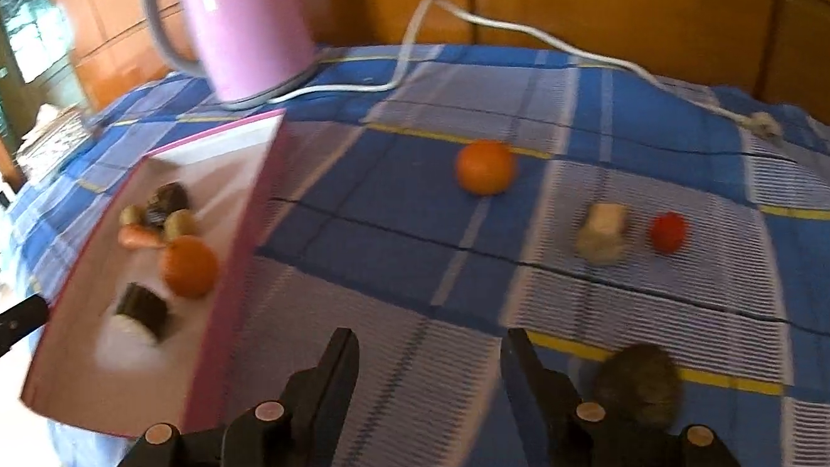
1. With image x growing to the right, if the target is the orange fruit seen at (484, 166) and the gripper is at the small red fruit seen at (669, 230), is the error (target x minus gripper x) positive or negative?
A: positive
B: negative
B
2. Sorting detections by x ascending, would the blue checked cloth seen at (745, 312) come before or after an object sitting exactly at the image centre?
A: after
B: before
A
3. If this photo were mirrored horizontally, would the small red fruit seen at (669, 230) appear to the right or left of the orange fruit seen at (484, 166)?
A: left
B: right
A
